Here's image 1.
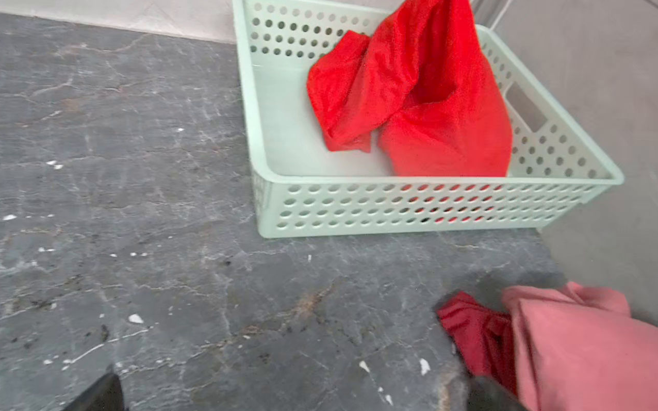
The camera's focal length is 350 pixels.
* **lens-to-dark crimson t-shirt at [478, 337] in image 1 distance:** 27 cm
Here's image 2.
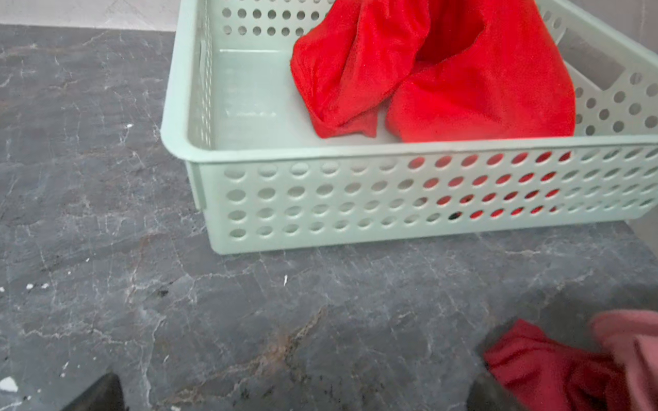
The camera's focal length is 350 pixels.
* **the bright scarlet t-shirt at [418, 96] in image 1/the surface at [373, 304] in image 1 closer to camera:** the surface at [373, 304] in image 1
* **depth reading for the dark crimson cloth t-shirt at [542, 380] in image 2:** 17 cm
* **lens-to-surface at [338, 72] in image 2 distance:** 31 cm
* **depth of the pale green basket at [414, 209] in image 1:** 30 cm
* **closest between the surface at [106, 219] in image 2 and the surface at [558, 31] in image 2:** the surface at [106, 219] in image 2
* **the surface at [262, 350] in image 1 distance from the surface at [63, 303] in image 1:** 14 cm
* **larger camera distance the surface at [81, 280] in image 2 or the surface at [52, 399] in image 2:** the surface at [81, 280] in image 2
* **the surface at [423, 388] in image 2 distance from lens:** 18 cm
